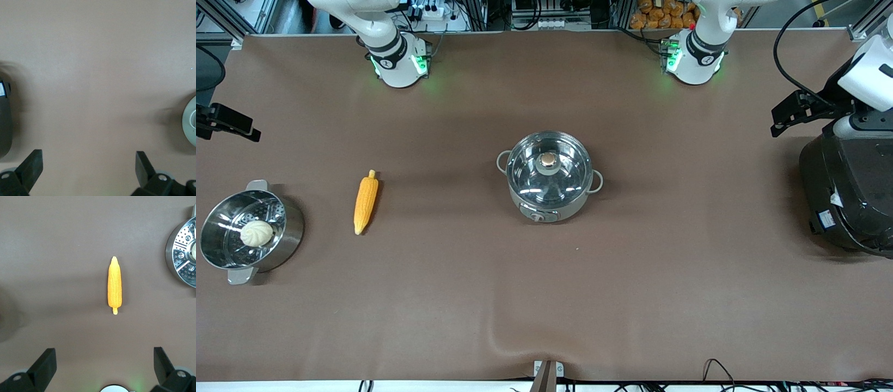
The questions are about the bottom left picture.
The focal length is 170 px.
Relative to the jaws and in their own frame, the yellow-orange corn at (115, 287) is 1 centimetre right, 2 centimetres up and 41 centimetres forward.
